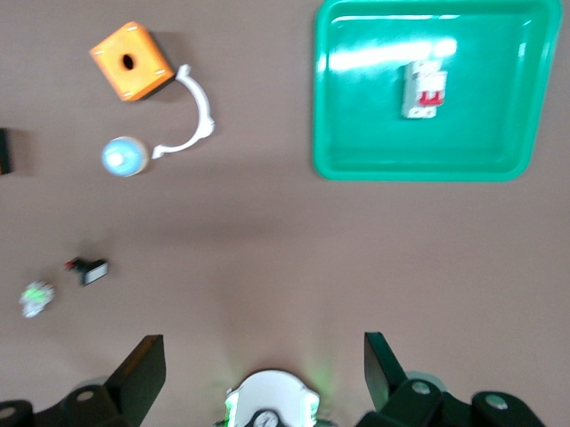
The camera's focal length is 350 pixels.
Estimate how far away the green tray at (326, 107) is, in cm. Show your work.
Physical size ≈ 33.3 cm
Edge pixels: (313, 91), (545, 91)
Size in the image = 545 - 313 = 232 px
Depth = focal length * physical size / size in the image = 350 * 33.3 / 232 = 50.2 cm
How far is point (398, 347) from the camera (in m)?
0.667
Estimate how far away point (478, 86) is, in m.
0.518
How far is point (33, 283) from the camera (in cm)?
65.8
